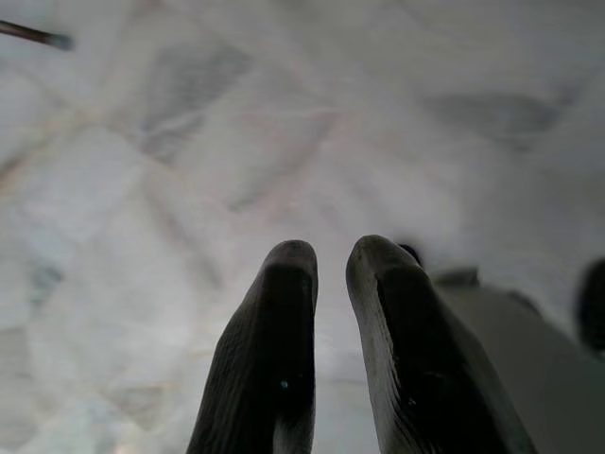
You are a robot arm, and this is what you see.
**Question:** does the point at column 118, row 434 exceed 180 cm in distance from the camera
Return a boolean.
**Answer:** false

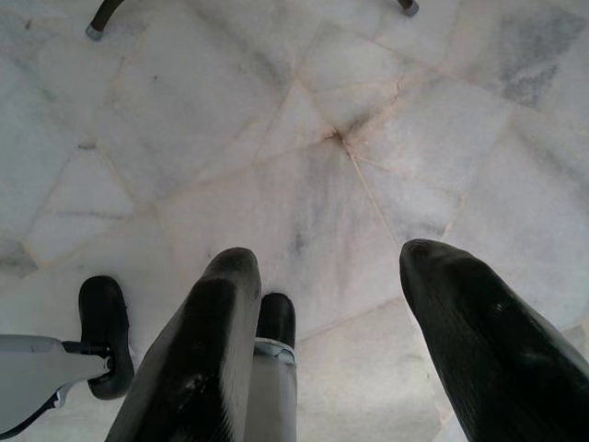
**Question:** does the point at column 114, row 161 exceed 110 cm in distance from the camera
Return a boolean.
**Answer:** false

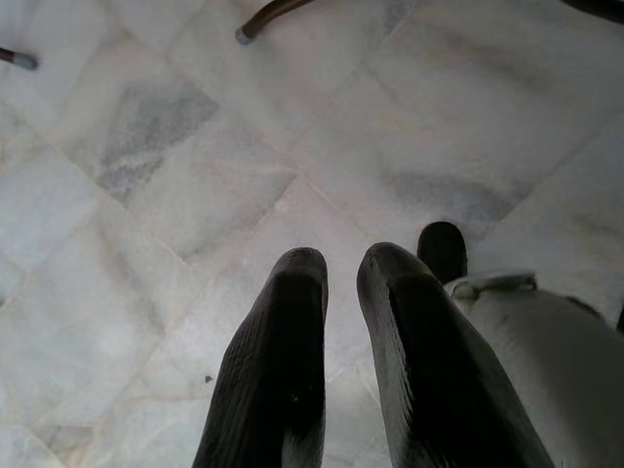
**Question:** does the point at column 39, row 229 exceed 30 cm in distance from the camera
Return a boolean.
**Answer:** true

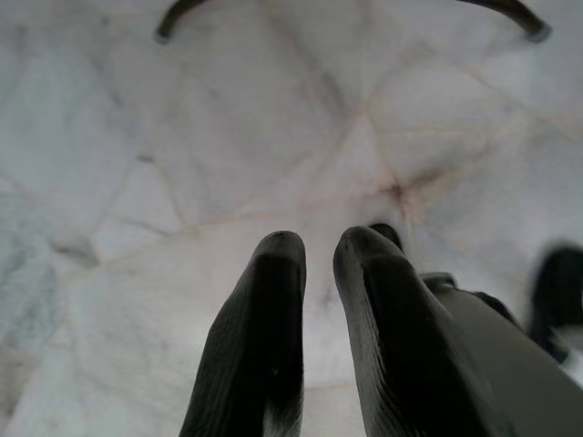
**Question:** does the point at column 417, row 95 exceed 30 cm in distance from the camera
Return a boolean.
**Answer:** true

